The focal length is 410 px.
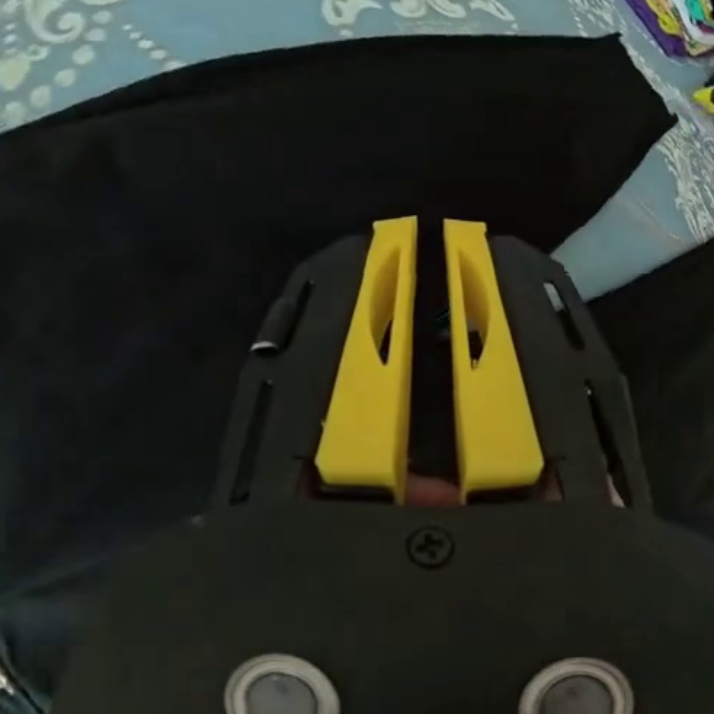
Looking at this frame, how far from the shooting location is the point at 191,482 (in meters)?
0.183

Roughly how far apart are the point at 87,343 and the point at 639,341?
1.128ft

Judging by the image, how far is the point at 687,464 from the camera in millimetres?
267

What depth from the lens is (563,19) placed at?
31.8cm

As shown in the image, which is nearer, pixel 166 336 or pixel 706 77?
pixel 166 336

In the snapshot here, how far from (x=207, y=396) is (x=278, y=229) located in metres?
0.091

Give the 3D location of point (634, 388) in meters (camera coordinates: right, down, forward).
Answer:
(0.194, 0.034, 0.253)

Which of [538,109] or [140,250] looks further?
[538,109]

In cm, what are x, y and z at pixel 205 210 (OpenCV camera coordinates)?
(-8.0, -7.0, 19.6)

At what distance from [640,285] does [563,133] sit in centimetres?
14.7

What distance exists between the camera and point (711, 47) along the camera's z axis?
394 mm

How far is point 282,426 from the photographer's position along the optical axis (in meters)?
0.077

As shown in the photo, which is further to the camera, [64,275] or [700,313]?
[700,313]

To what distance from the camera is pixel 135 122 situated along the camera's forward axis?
183mm

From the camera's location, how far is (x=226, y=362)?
0.195m

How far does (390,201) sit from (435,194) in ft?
0.107

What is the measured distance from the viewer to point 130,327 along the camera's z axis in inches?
7.14

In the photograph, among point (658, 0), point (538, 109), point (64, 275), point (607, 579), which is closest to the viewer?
point (607, 579)

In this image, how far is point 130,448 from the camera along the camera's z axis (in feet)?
0.580

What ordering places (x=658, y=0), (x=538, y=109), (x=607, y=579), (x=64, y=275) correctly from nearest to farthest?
(x=607, y=579)
(x=64, y=275)
(x=538, y=109)
(x=658, y=0)

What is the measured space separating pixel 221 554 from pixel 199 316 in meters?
0.153

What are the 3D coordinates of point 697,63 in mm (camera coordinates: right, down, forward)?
(619, -499, 433)

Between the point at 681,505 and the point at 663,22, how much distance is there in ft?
2.288
